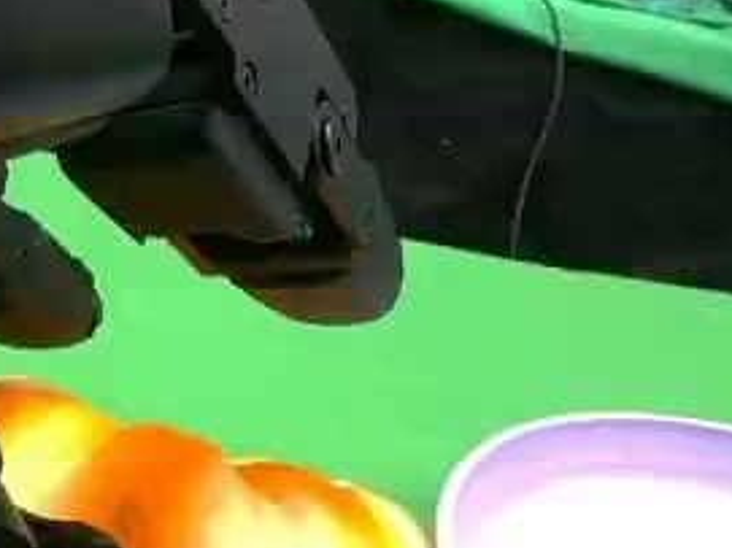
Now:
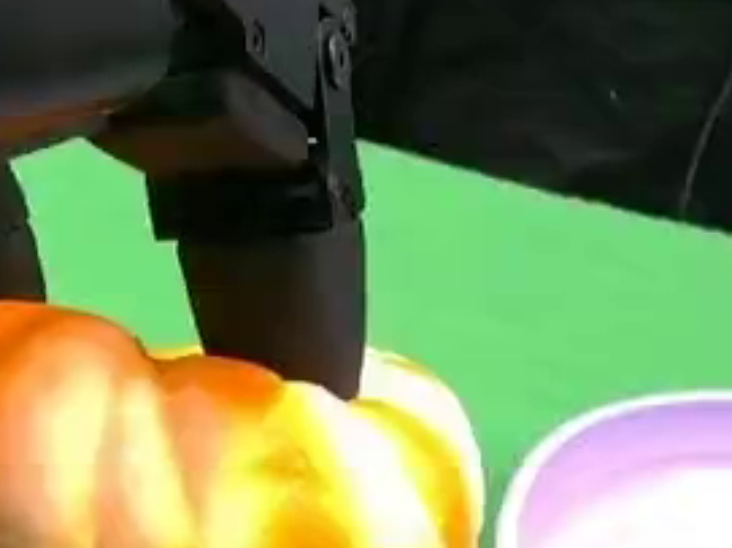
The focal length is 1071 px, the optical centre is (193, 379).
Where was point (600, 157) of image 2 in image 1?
[438, 199]
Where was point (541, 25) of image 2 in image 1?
[378, 80]
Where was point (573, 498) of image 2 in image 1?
[488, 510]
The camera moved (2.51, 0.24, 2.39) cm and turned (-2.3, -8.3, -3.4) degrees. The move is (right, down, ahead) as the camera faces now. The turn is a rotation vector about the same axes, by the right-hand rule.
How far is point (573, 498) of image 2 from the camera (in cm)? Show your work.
In image 1: (488, 510)
Lens distortion: small
With the camera's turn undone = (488, 510) rotated by (2.3, 8.3, 3.4) degrees = (654, 495)
Parallax in x = 654 - 573 = 81 px
Pixels from centre = 654 - 193 = 461 px
Depth = (focal length · move right - pixels from centre · move ahead) / parallax = (1071 · 2.51 - 461 · 2.39) / 81 = (2688.21 - 1101.79) / 81 = 1586.42 / 81 = 19.6 cm
